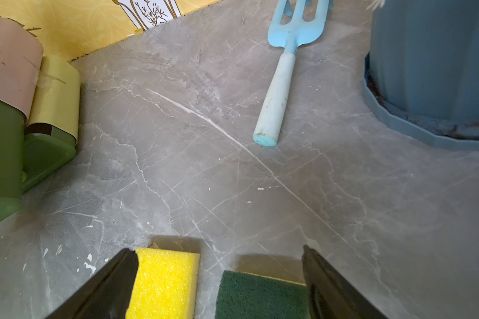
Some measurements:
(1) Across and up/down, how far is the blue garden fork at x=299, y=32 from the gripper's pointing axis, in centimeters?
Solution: Right: 9.9 cm / up: 10.2 cm.
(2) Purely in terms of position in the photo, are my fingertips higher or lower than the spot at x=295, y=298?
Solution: Higher.
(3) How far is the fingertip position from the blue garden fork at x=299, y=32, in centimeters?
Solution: 24.3 cm.
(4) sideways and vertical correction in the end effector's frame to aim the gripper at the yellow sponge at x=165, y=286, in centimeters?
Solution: Left: 4.7 cm / down: 10.1 cm.
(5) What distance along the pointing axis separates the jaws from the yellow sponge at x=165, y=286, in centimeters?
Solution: 4.5 cm.
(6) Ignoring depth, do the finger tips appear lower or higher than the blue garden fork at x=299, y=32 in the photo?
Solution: Lower.
